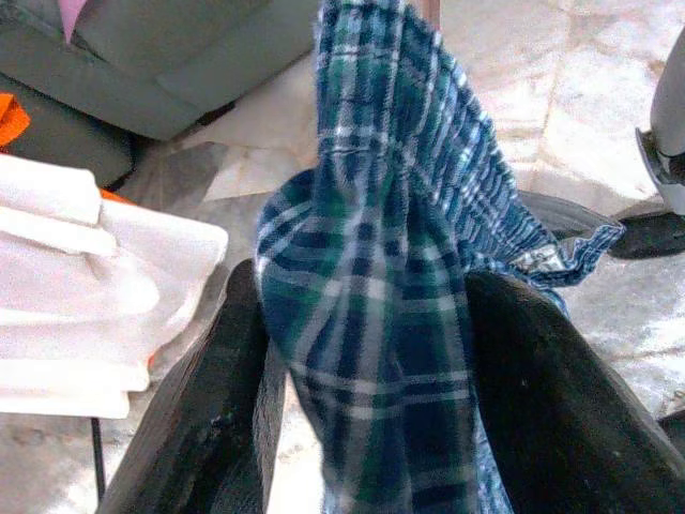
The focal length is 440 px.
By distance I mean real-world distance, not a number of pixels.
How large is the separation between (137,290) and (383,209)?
0.818 m

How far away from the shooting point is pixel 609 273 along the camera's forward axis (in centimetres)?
66.8

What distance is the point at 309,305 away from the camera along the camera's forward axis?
2.66 inches

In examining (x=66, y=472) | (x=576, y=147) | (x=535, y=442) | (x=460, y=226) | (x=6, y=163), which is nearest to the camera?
(x=535, y=442)

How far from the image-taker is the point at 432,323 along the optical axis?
0.075 m

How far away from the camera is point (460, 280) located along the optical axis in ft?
0.269

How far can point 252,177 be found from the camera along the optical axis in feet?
3.409

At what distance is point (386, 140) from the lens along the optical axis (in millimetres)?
77

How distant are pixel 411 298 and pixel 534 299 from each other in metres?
0.022

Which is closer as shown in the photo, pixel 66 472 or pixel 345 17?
pixel 345 17

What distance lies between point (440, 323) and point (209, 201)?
1.076 meters

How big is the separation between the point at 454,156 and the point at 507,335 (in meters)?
0.045

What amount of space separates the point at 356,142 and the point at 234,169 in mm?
1050

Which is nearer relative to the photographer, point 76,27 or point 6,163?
point 6,163

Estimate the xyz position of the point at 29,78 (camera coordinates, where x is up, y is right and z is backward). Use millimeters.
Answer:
(364, -648, -887)

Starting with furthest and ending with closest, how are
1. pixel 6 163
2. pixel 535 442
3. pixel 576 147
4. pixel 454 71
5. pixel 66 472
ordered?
pixel 66 472
pixel 576 147
pixel 6 163
pixel 454 71
pixel 535 442

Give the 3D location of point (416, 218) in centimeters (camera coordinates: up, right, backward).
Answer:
(0.7, 1.3, -8.2)

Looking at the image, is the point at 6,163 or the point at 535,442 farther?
the point at 6,163

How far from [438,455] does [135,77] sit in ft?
3.418

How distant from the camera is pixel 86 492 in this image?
1.034 metres

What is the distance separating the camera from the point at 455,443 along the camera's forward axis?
2.83 inches

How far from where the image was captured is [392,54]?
0.076 m

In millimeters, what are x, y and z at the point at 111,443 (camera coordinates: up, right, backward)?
(-448, -557, -1029)
